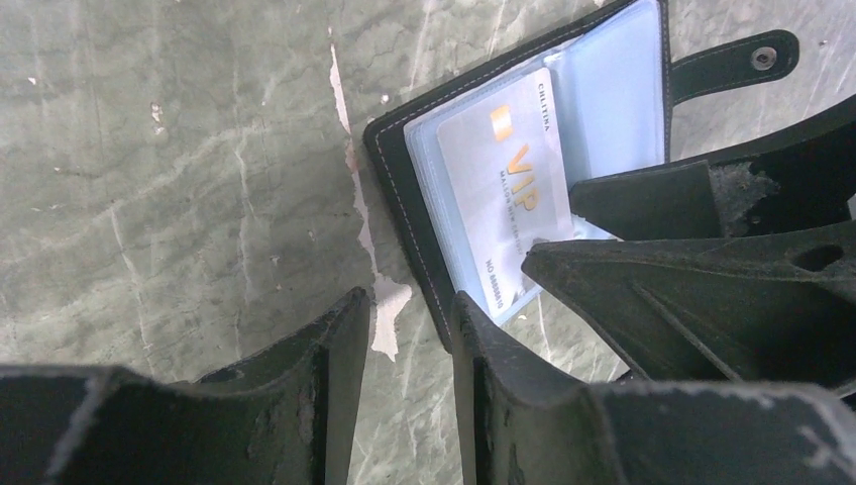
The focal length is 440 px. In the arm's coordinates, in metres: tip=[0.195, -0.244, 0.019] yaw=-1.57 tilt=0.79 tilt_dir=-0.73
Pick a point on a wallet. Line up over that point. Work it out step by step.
Wallet: at (551, 120)
Spot straight below the gripper: (388, 281)
Offset right in the image ≈ 0.064 m
Offset up in the image ≈ 0.057 m
Image right, in the arm's axes = (cos(yaw), sin(yaw)) = (cos(-1.57), sin(-1.57)) = (0.001, -1.000)
Image up, in the arm's axes = (-sin(yaw), cos(yaw)) = (1.000, 0.001)
Move = offset right * image right + offset up * image up = 0.064 * (0.001, -1.000) + 0.057 * (1.000, 0.001) = (0.057, -0.064) m
Target = tip + move = (0.195, -0.244) + (0.057, -0.064) = (0.252, -0.308) m
Length of the move = sqrt(0.057^2 + (-0.064)^2) = 0.086 m
Lined up to begin with (within 0.02 m)? 0.086 >= 0.02, so no
